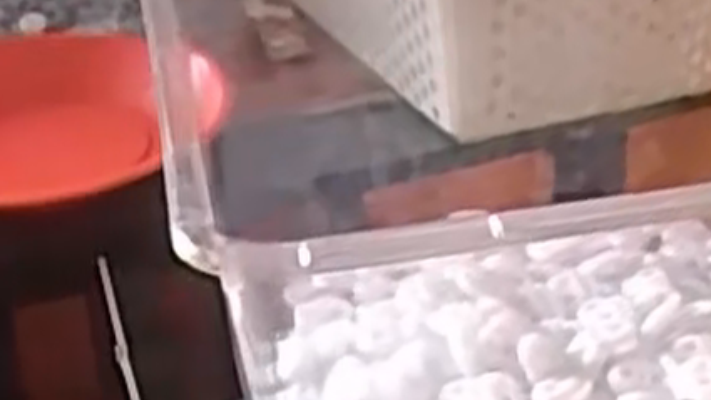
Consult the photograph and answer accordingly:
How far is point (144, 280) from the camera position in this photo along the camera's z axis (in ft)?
2.49

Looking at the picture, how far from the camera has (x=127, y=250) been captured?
0.73 metres

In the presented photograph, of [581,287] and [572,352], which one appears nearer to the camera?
[572,352]

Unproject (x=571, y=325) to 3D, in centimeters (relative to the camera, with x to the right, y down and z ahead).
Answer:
(7.8, 4.5, 47.9)

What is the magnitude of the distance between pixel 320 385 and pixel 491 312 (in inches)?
2.61

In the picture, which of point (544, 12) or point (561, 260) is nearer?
point (561, 260)

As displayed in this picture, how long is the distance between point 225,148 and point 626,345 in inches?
13.04

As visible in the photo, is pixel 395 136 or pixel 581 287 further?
pixel 395 136

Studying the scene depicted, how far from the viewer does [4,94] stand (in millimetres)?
741

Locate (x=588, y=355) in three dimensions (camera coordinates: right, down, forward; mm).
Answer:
(81, 54, 462)

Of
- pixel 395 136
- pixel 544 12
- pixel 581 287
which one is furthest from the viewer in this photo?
pixel 395 136

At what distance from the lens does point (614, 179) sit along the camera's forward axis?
2.319 feet

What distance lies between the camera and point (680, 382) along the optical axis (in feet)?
1.46

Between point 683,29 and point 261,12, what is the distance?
10.99 inches

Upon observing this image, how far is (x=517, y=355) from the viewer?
459mm

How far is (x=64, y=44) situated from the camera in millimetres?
748

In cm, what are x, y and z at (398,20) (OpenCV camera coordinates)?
(2.3, -9.4, 70.2)

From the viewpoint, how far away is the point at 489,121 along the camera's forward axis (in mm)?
685

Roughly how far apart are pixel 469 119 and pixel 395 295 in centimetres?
18.4

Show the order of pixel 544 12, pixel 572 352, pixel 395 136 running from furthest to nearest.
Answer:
pixel 395 136 > pixel 544 12 > pixel 572 352

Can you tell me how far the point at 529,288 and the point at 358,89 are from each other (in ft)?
0.85

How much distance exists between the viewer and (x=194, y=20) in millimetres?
866

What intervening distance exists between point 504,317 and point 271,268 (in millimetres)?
188
